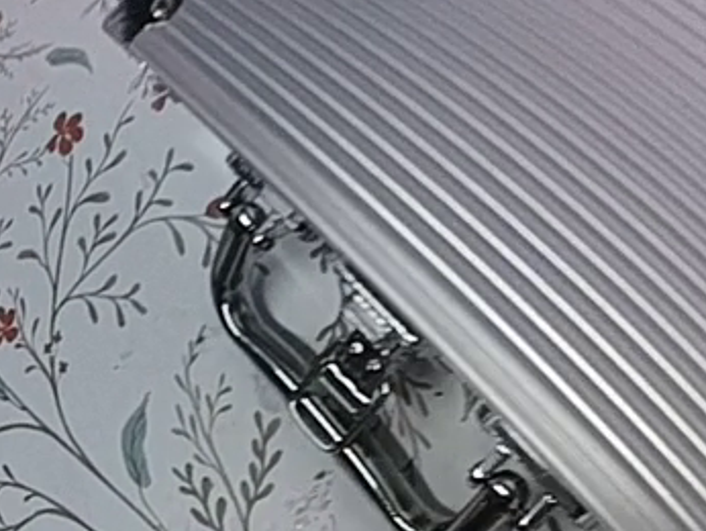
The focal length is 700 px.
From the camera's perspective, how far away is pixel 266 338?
0.194 meters

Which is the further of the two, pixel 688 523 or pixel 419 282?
pixel 419 282

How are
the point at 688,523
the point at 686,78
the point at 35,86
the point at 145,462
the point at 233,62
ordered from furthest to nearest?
the point at 35,86
the point at 145,462
the point at 233,62
the point at 686,78
the point at 688,523

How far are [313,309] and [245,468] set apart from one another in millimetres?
49

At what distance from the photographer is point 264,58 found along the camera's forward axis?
5.89 inches

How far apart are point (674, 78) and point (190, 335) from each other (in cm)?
15.1

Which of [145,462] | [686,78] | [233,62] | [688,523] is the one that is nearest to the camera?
[688,523]

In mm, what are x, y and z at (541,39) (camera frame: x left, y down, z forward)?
(-38, -45, 131)

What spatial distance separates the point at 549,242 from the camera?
0.120m

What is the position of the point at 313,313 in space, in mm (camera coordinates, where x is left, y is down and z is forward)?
(11, 14, 196)

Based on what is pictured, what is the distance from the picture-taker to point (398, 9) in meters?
0.143

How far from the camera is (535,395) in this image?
11.3 centimetres

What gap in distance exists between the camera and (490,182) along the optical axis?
0.413ft

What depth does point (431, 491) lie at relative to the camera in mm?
172

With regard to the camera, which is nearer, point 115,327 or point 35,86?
point 115,327

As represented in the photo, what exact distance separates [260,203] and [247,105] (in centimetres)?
6.0

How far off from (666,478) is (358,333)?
96 millimetres

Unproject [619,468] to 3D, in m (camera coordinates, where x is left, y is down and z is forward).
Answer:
(-0.044, 0.032, 0.105)

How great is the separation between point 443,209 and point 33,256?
0.563 feet

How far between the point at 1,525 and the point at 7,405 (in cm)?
4.3

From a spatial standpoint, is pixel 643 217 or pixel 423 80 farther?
pixel 423 80

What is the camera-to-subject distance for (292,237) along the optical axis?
205mm

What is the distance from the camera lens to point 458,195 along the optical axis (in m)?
0.127
